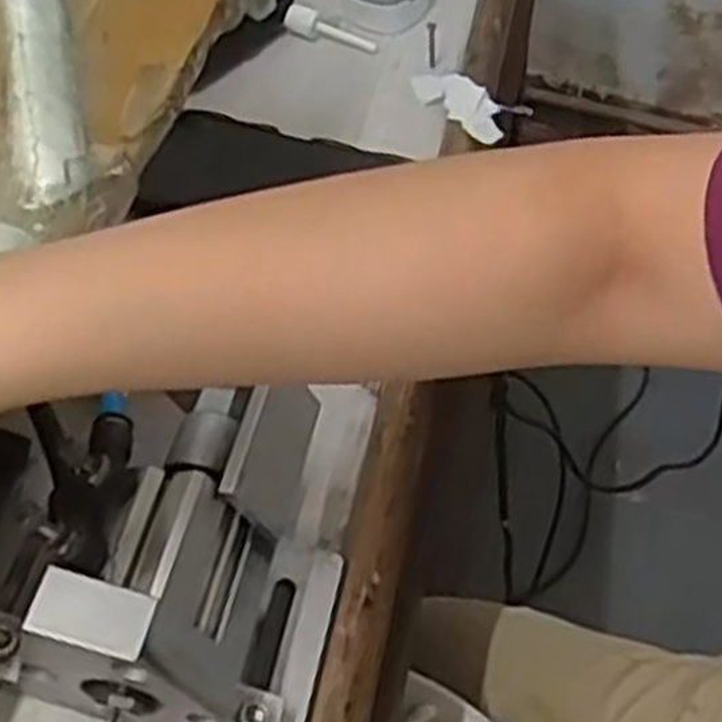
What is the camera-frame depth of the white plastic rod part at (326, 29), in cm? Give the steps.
Edges: (284, 15), (377, 46)
True span across the view ≈ 6.6 cm
Span in the image = √((377 − 284)² + (46 − 15)²) = 98 px
Focal length ≈ 1050 px
Depth = focal length × true span / span in the image = 1050 × 6.6 / 98 = 70.7 cm
